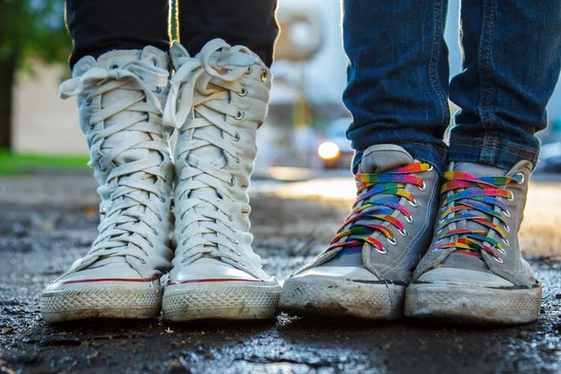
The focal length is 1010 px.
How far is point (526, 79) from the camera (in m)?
0.892
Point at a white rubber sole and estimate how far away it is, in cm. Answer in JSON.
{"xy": [472, 303], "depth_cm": 81.3}
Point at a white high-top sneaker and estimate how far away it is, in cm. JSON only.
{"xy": [215, 185], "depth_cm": 92.0}
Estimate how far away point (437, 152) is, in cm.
92.2
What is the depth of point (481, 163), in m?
0.895
